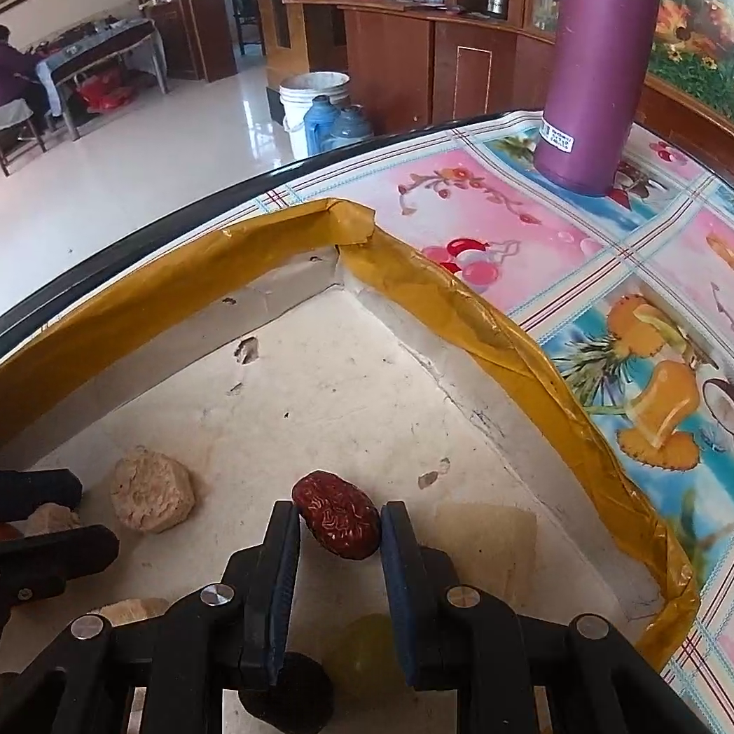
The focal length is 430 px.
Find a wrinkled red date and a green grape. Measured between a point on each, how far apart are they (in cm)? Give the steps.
Wrinkled red date: at (336, 524), depth ≈ 11.5 cm
Green grape: at (366, 646), depth ≈ 9.9 cm
Offset in the image plane ≈ 3.1 cm
Depth offset = 11.5 - 9.9 = 1.6 cm
Straight-line distance = √(offset in the image plane² + depth offset²) = √(3.1² + 1.6²) = 3.5 cm
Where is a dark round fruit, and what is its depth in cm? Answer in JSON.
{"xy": [289, 695], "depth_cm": 9.3}
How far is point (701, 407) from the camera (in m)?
0.14
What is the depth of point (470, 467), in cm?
13.8
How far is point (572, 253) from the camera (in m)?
0.20
